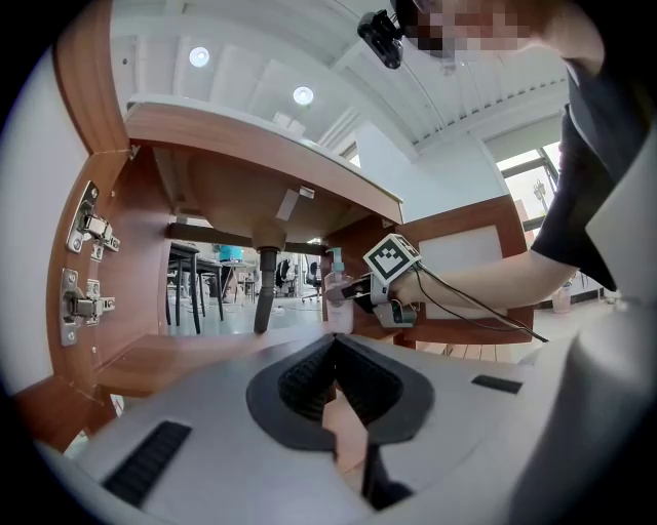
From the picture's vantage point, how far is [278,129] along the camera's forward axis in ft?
0.637

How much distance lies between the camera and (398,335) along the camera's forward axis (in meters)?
0.330

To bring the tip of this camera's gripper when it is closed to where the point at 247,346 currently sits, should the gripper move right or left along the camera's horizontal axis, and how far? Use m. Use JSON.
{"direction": "left", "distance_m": 0.163}

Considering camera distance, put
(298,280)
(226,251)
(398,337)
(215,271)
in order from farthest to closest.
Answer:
(298,280), (226,251), (215,271), (398,337)

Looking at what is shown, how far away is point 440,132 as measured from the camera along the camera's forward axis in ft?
5.681

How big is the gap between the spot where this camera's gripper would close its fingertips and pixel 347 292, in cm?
18.8

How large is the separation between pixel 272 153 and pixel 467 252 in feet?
1.284

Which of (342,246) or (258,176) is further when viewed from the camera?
(342,246)

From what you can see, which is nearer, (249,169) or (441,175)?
(249,169)

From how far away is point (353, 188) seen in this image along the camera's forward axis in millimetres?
281

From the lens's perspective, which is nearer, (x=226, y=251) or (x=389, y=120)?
(x=389, y=120)

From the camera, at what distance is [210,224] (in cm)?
30.1

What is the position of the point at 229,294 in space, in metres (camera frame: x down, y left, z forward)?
(0.637, 1.755, 2.378)

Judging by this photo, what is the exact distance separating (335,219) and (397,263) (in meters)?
0.206

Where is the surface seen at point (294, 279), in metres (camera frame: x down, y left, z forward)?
(0.692, 1.188, 4.950)

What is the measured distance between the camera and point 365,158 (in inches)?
123.67

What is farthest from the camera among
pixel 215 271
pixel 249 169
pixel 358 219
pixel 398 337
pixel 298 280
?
pixel 298 280

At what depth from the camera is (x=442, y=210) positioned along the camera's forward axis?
1.925 m

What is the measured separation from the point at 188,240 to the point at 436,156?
3104mm

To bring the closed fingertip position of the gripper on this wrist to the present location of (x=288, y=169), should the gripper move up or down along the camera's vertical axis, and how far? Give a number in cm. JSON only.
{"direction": "up", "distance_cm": 17.9}

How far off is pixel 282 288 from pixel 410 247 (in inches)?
227.88

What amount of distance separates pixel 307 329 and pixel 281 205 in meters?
0.301

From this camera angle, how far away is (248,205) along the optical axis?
259 millimetres

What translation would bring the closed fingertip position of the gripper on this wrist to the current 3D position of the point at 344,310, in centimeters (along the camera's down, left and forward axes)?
(6.1, -2.3, 22.0)

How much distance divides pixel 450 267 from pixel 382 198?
0.217 metres

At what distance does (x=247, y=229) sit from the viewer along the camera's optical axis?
310 mm

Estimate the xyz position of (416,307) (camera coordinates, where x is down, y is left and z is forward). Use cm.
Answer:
(11.0, -19.3, 31.5)
